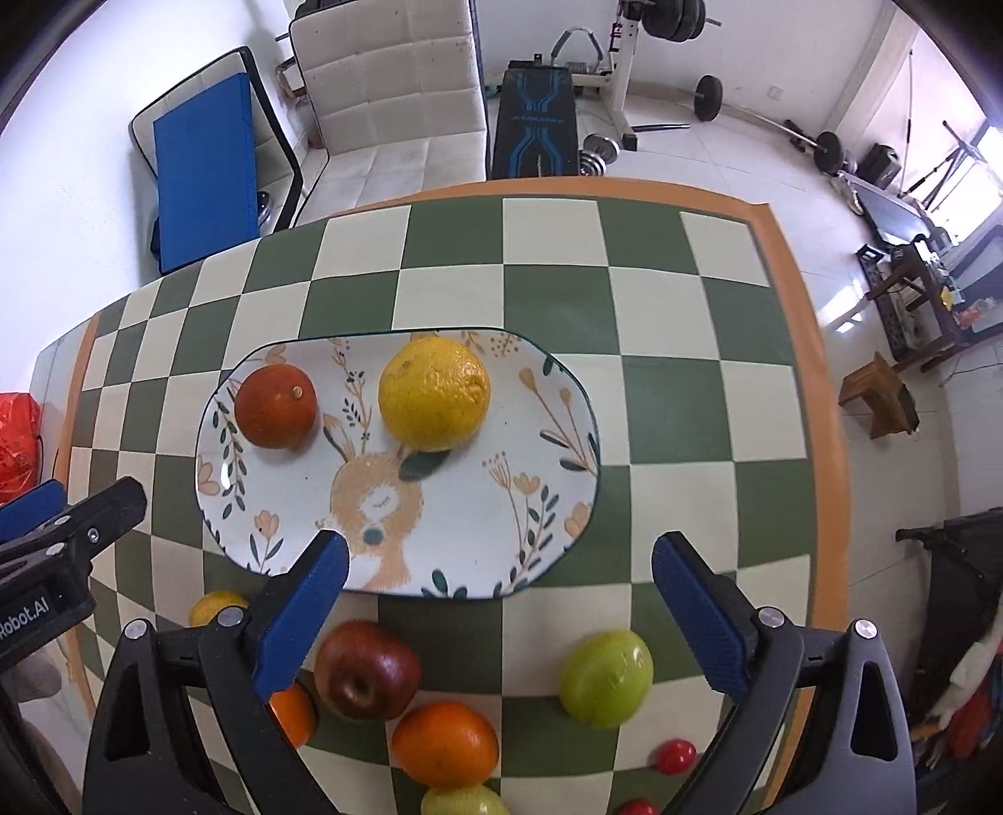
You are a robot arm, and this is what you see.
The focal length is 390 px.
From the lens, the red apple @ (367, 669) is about 164 millimeters away.
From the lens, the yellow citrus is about 187 millimeters away.
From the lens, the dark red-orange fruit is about 198 millimeters away.
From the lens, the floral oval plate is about 226 millimeters away.
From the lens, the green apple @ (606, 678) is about 167 millimeters away.
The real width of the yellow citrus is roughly 59 millimeters.
